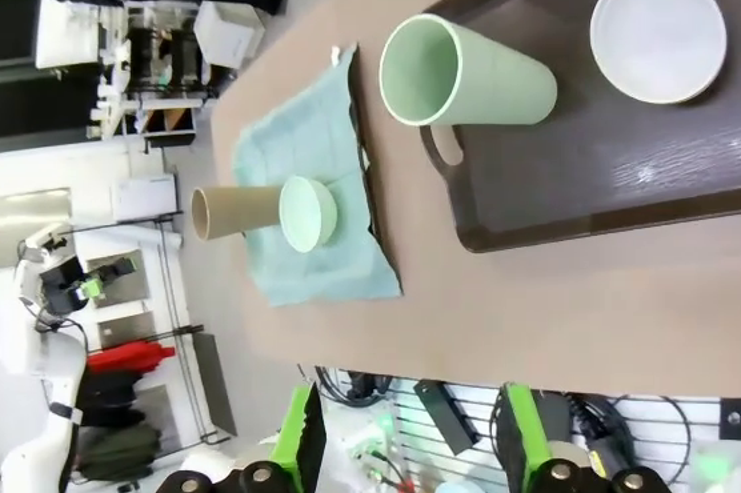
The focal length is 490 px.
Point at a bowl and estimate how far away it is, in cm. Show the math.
Position in the image: (308, 204)
Edge pixels: (308, 179), (308, 251)
Apparent size = 251 − 179 = 72 px
Real size ≈ 10.5 cm
Distance from the camera = focal length × real size ÷ apparent size = 490 × 10.5 ÷ 72 = 71.5 cm
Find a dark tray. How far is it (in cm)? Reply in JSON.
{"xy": [616, 161], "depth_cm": 40.3}
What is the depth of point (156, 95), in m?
2.492
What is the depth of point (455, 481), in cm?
79.4
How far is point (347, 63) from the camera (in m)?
0.619
